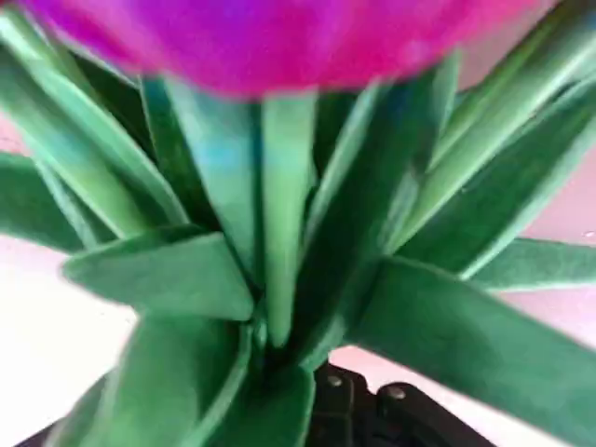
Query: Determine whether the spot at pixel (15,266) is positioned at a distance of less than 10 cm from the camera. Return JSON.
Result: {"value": false}
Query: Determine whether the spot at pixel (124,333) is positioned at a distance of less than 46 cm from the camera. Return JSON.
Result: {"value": true}
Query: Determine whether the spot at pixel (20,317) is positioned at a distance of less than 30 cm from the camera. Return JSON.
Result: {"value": true}
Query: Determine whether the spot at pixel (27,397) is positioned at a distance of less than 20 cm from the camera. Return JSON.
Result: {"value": false}
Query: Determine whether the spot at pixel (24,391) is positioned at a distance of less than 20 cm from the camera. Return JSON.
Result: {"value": false}
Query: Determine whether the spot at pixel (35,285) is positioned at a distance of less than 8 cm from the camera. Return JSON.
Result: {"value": false}
